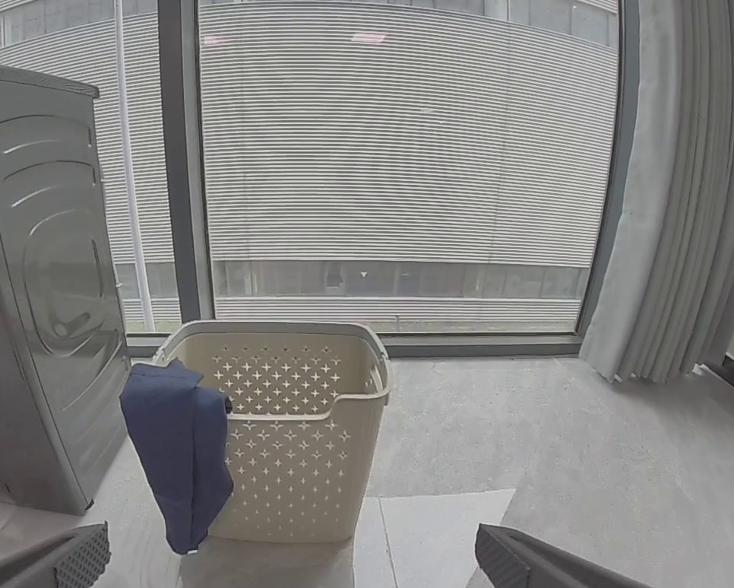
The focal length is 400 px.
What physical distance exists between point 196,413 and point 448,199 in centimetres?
106.1

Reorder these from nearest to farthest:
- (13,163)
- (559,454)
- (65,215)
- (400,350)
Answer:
(13,163)
(65,215)
(559,454)
(400,350)

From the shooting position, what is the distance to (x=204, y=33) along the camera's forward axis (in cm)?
97.5

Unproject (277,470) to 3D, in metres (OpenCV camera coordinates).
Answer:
(-0.133, 0.276, 0.568)

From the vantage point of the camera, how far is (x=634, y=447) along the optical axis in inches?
38.81

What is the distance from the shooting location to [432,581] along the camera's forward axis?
599 millimetres

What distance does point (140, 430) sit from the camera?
0.46 metres

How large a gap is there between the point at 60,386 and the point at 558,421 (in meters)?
1.25

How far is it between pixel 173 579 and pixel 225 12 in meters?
1.40

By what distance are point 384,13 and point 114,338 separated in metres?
1.17

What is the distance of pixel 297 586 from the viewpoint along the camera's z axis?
56.0 cm

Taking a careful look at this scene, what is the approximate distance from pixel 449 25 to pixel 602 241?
36.02 inches

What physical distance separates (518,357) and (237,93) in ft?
4.27

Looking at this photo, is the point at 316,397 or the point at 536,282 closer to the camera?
the point at 316,397

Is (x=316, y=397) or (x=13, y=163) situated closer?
(x=13, y=163)

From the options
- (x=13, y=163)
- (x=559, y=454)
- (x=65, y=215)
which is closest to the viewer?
(x=13, y=163)

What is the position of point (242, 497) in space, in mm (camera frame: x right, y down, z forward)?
(-197, 340, 581)

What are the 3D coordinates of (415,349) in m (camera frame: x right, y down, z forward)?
(0.171, 0.191, 1.388)

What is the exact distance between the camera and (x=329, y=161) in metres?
1.18

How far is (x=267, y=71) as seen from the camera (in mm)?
1054

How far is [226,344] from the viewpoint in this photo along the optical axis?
73.4cm

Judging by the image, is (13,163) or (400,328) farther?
(400,328)

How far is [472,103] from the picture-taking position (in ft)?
3.92
